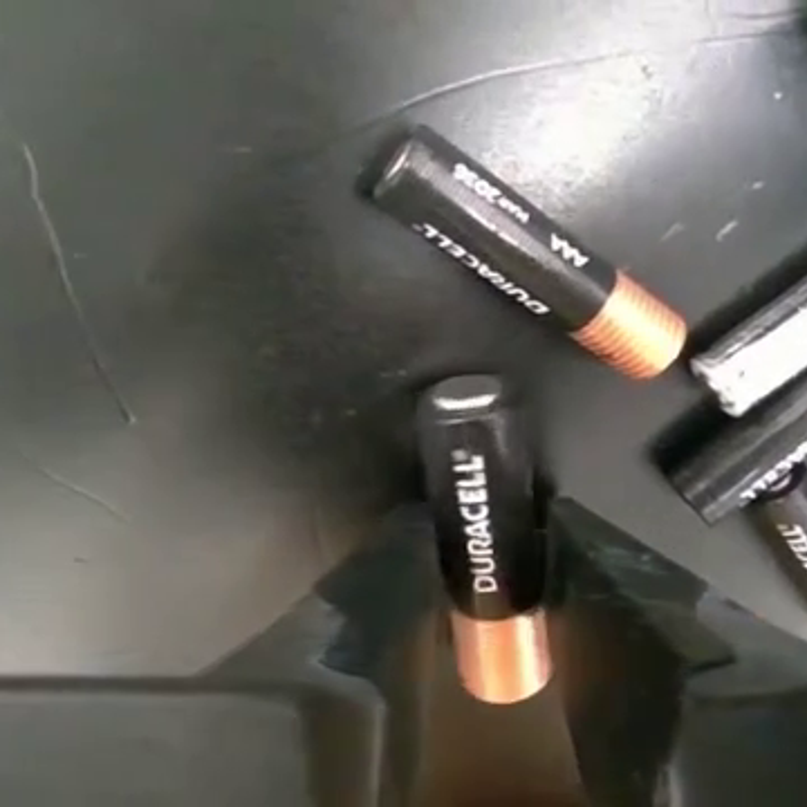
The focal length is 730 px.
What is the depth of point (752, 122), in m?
0.088
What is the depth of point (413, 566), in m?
0.082
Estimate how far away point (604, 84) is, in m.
0.084
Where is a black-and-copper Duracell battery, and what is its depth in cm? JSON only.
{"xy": [436, 189], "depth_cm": 8.4}
